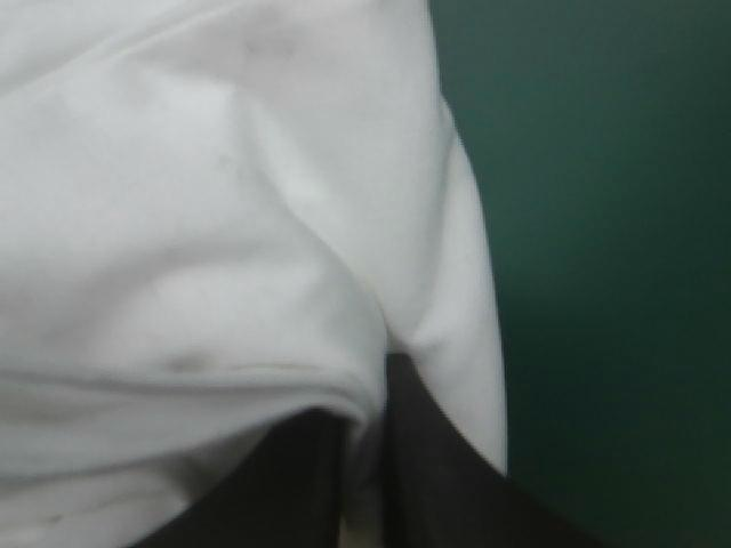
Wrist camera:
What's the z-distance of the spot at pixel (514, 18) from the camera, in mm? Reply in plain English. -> Seen from the camera, the spot at pixel (514, 18) lies at a depth of 125 mm.
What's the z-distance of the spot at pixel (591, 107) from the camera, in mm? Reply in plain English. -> Seen from the camera, the spot at pixel (591, 107) lies at a depth of 128 mm.
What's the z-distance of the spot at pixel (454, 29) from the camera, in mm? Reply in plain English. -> Seen from the camera, the spot at pixel (454, 29) lies at a depth of 124 mm.
